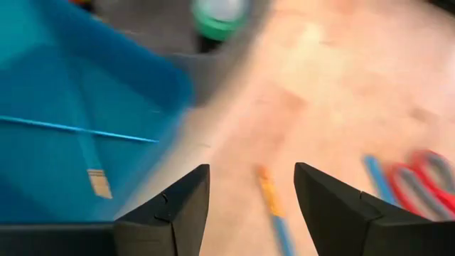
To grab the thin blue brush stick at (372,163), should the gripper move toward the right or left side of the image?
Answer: right
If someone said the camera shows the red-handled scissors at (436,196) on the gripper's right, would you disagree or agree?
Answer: agree
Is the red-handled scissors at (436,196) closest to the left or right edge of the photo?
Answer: right
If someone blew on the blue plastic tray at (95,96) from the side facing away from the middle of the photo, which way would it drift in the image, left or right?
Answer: right
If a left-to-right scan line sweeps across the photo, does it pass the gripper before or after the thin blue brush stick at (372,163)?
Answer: before
